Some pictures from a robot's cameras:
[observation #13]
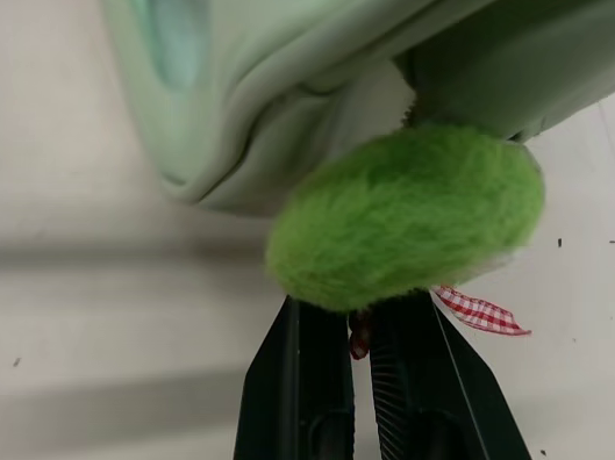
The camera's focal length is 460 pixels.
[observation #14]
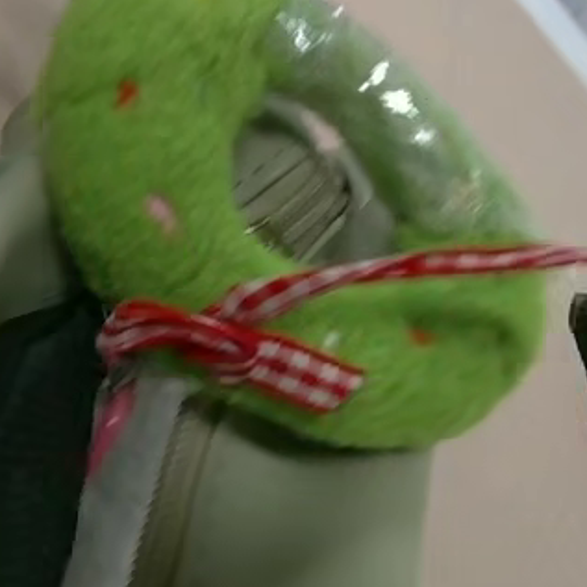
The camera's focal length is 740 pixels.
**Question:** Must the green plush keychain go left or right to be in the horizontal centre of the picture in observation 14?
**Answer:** right

